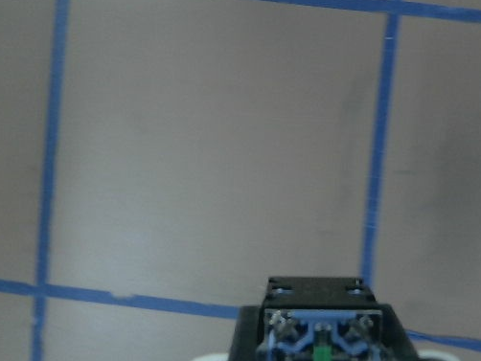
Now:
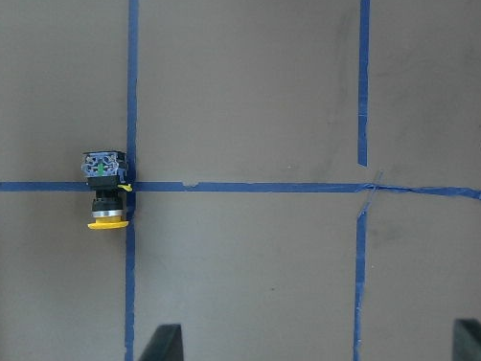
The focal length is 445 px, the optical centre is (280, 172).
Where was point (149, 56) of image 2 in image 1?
[78, 113]
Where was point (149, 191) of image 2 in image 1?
[65, 298]
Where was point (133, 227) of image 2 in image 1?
[41, 345]
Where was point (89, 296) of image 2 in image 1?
out of view
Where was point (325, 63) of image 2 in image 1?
[323, 148]
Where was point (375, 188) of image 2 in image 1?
hidden
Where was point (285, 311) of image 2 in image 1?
out of view
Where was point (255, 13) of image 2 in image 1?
[230, 67]
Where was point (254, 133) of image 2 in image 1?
[214, 236]
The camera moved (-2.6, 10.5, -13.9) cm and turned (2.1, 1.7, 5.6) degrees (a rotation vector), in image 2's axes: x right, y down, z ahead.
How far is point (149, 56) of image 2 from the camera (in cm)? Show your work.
In image 1: (78, 113)
Lens distortion: small
Without the rotation = (78, 113) rotated by (-2.1, -1.7, -5.6) degrees = (59, 150)
Parallax in y = 150 − 56 = 94 px
Pixels from centre = 150 − 172 = -22 px
Depth = (focal length × move down − pixels from centre × move ahead) / parallax = (445 × 10.5 − (-22) × (-13.9)) / 94 = (4672.5 − 305.8) / 94 = 4366.7 / 94 = 46.5 cm
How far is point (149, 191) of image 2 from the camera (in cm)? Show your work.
In image 1: (65, 298)
Lens distortion: small
Without the rotation = (65, 298) rotated by (-2.1, -1.7, -5.6) degrees = (60, 339)
Parallax in y = 339 − 191 = 148 px
Pixels from centre = 339 − 172 = 167 px
Depth = (focal length × move down − pixels from centre × move ahead) / parallax = (445 × 10.5 − 167 × (-13.9)) / 148 = (4672.5 − (-2321.3)) / 148 = 6993.8 / 148 = 47.3 cm
